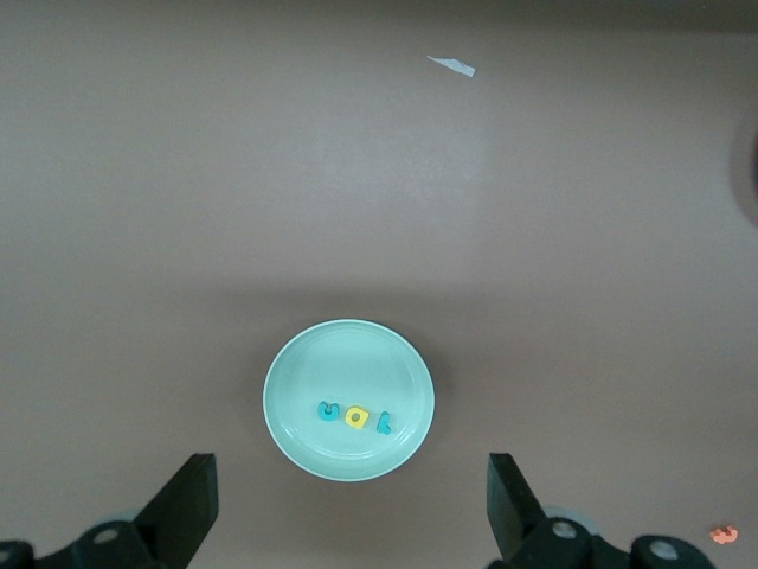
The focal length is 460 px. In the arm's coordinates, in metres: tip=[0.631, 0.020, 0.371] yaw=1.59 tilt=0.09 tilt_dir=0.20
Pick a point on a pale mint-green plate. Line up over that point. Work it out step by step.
Pale mint-green plate: at (348, 391)
Going straight down, the gripper lands at: (368, 286)
Error right in the image ≈ -0.026 m
Error up in the image ≈ -0.127 m
Image right, in the arm's axes = (cos(yaw), sin(yaw)) = (cos(1.59), sin(1.59)) = (-0.019, 1.000)
Image up, in the arm's axes = (-sin(yaw), cos(yaw)) = (-1.000, -0.019)
Move = error right × image right + error up × image up = -0.026 × (-0.019, 1.000) + (-0.127) × (-1.000, -0.019) = (0.127, -0.024) m
New position = tip + move = (0.631, 0.020) + (0.127, -0.024) = (0.758, -0.004) m
Distance to move = √(0.127² + (-0.024)²) = 0.129 m
Lined up before moving (within 0.02 m)? 0.129 ≥ 0.02, so no
